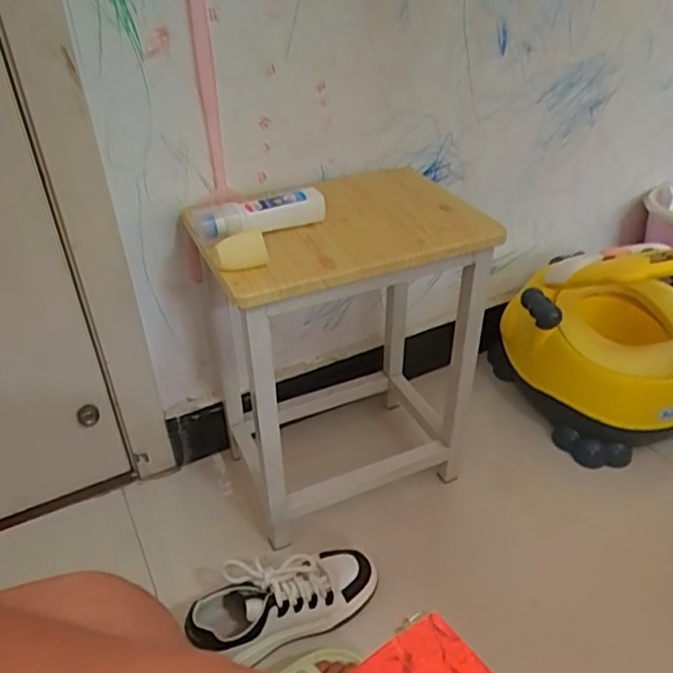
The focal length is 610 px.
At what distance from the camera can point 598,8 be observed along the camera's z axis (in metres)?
0.930

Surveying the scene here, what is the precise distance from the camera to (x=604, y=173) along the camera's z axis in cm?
113.7

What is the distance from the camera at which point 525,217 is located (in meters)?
1.101

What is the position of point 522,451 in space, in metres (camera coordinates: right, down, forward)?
(0.348, 0.216, 1.148)

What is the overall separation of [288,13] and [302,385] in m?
0.567

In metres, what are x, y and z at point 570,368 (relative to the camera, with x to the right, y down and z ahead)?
(0.385, 0.052, 1.011)

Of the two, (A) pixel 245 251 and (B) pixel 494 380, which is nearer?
(A) pixel 245 251

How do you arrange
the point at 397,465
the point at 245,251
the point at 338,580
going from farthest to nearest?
the point at 397,465
the point at 338,580
the point at 245,251

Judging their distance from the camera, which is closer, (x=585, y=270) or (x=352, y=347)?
(x=585, y=270)

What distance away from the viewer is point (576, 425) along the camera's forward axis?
1054mm

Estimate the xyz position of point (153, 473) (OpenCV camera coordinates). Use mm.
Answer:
(-301, 224, 1008)

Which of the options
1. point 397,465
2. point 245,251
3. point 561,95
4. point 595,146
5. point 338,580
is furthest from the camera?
point 595,146

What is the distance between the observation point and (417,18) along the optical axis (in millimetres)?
785

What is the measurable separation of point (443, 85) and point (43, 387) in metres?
0.742

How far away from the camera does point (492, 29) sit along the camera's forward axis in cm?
84.8

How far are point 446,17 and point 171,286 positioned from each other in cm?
51.5

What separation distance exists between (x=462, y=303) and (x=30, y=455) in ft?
2.443

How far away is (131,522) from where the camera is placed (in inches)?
38.47

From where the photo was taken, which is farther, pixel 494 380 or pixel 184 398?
pixel 494 380

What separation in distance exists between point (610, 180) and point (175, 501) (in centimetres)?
96.7

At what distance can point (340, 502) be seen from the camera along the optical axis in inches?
34.43

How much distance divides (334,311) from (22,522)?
1.902 ft

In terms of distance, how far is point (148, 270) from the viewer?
865 millimetres
